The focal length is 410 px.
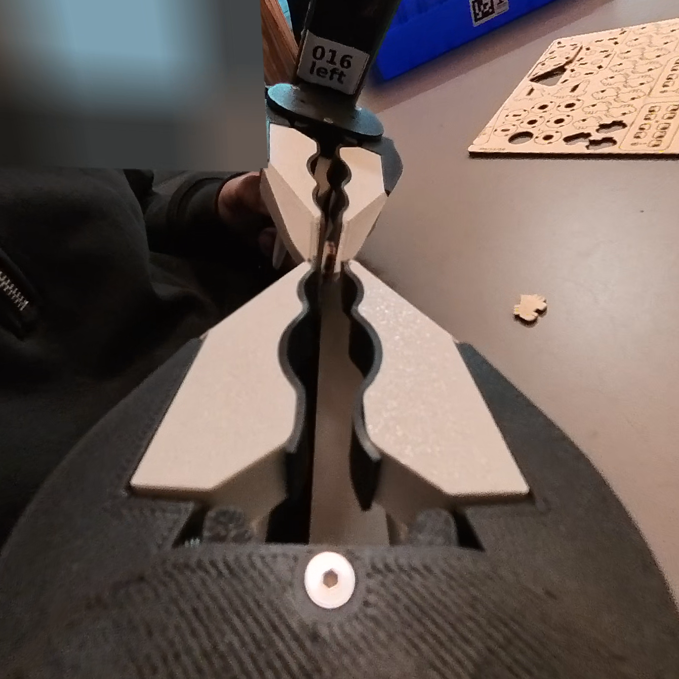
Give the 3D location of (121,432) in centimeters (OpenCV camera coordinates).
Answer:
(-3.9, 1.6, 7.4)

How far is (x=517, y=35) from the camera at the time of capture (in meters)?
0.411

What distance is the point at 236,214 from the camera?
0.294 meters

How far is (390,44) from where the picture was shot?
1.452 ft

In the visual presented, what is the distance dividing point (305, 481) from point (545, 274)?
0.173 metres

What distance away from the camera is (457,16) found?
1.393ft

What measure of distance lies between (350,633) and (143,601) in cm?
2.4

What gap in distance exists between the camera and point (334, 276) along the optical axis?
0.529ft

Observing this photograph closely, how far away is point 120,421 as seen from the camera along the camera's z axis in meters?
0.076

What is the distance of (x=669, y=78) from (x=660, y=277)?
188 mm

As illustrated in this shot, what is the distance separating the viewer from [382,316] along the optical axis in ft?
0.338

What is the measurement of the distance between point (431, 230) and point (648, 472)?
184mm

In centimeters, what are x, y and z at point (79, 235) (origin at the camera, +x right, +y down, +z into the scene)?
(-15.0, -6.1, 22.6)

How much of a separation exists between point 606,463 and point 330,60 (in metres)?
0.248

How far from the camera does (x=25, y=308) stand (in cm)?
19.0

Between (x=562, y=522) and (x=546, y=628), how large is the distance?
18mm

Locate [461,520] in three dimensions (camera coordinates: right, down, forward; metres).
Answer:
(0.018, 0.027, 0.065)

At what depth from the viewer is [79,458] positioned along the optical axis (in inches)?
2.75
